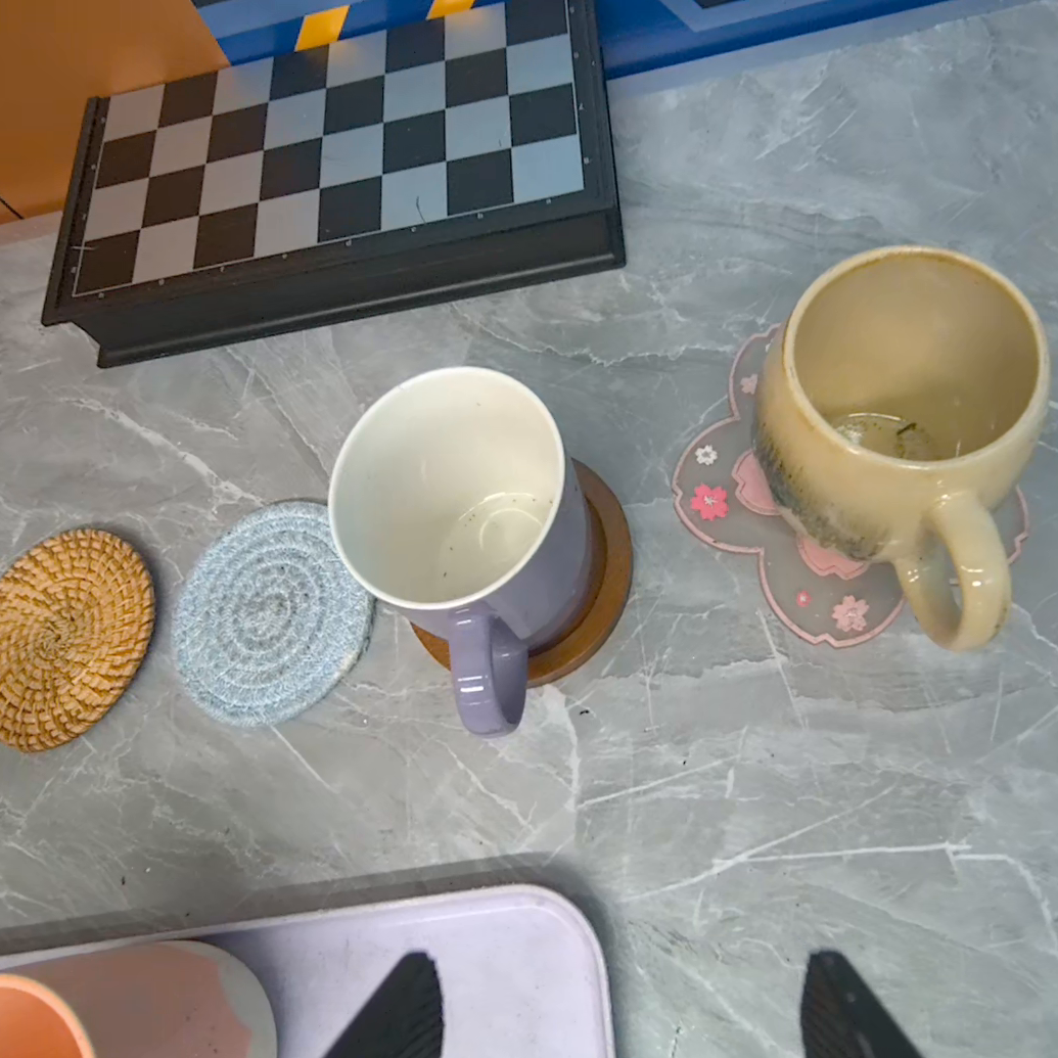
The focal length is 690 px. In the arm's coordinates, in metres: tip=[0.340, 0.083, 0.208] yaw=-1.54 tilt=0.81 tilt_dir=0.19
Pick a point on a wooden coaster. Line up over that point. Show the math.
Wooden coaster: at (606, 551)
Spot straight below the gripper: (693, 894)
Error right in the image ≈ -0.034 m
Error up in the image ≈ 0.136 m
Image right, in the arm's axes = (cos(yaw), sin(yaw)) = (cos(-1.54), sin(-1.54)) = (0.031, -1.000)
Image up, in the arm's axes = (-sin(yaw), cos(yaw)) = (1.000, 0.031)
Move = error right × image right + error up × image up = -0.034 × (0.031, -1.000) + 0.136 × (1.000, 0.031) = (0.135, 0.038) m
Goal = tip + move = (0.340, 0.083) + (0.135, 0.038) = (0.475, 0.121) m
Distance to move = √(0.135² + 0.038²) = 0.140 m
Lined up before the move (within 0.02 m)? 0.140 ≥ 0.02, so no
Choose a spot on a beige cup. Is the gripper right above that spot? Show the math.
Beige cup: at (904, 425)
Spot straight below the gripper: (693, 894)
Error right in the image ≈ 0.103 m
Error up in the image ≈ 0.185 m
Image right, in the arm's axes = (cos(yaw), sin(yaw)) = (cos(-1.54), sin(-1.54)) = (0.031, -1.000)
Image up, in the arm's axes = (-sin(yaw), cos(yaw)) = (1.000, 0.031)
Move = error right × image right + error up × image up = 0.103 × (0.031, -1.000) + 0.185 × (1.000, 0.031) = (0.188, -0.097) m
Goal = tip + move = (0.340, 0.083) + (0.188, -0.097) = (0.528, -0.014) m
Distance to move = √(0.188² + (-0.097)²) = 0.212 m
Lined up (within 0.02 m)? 0.212 ≥ 0.02, so no
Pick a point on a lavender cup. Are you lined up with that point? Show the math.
Lavender cup: at (459, 509)
Spot straight below the gripper: (693, 894)
Error right in the image ≈ -0.099 m
Error up in the image ≈ 0.154 m
Image right, in the arm's axes = (cos(yaw), sin(yaw)) = (cos(-1.54), sin(-1.54)) = (0.031, -1.000)
Image up, in the arm's axes = (-sin(yaw), cos(yaw)) = (1.000, 0.031)
Move = error right × image right + error up × image up = -0.099 × (0.031, -1.000) + 0.154 × (1.000, 0.031) = (0.151, 0.104) m
Goal = tip + move = (0.340, 0.083) + (0.151, 0.104) = (0.491, 0.187) m
Distance to move = √(0.151² + 0.104²) = 0.183 m
Lined up (within 0.02 m)? 0.183 ≥ 0.02, so no
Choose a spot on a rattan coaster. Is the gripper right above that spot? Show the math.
Rattan coaster: at (61, 637)
Spot straight below the gripper: (693, 894)
Error right in the image ≈ -0.316 m
Error up in the image ≈ 0.113 m
Image right, in the arm's axes = (cos(yaw), sin(yaw)) = (cos(-1.54), sin(-1.54)) = (0.031, -1.000)
Image up, in the arm's axes = (-sin(yaw), cos(yaw)) = (1.000, 0.031)
Move = error right × image right + error up × image up = -0.316 × (0.031, -1.000) + 0.113 × (1.000, 0.031) = (0.103, 0.320) m
Goal = tip + move = (0.340, 0.083) + (0.103, 0.320) = (0.443, 0.403) m
Distance to move = √(0.103² + 0.320²) = 0.336 m
Lined up (within 0.02 m)? 0.336 ≥ 0.02, so no
